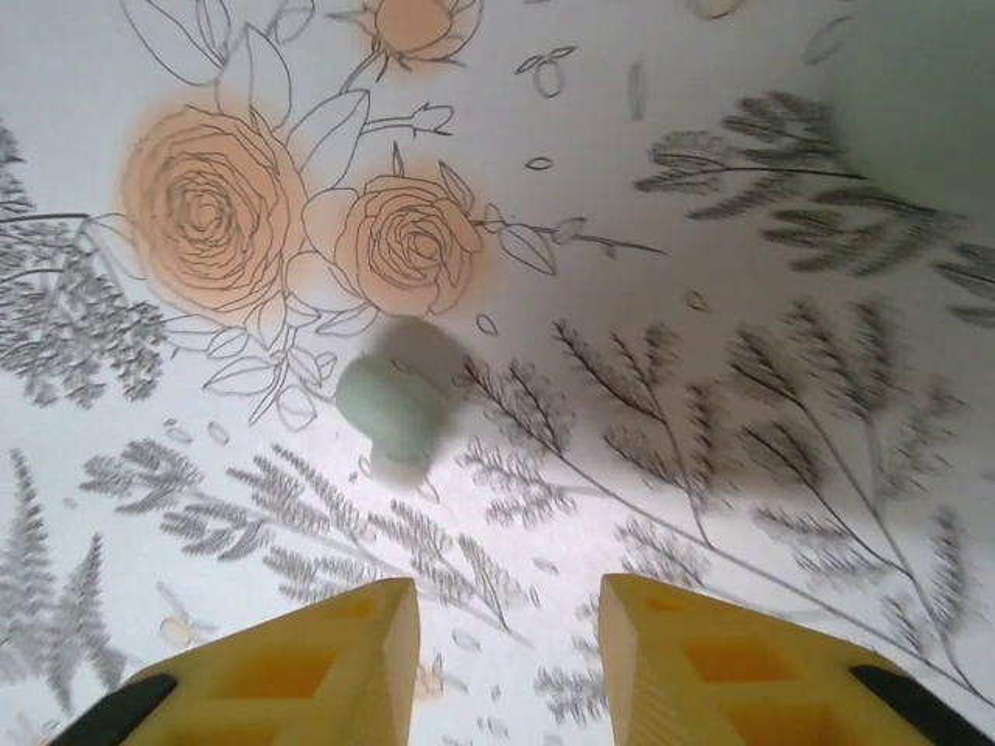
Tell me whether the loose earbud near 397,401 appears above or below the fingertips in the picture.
above
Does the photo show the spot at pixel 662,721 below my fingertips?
yes
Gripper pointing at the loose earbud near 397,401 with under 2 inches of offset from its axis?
yes
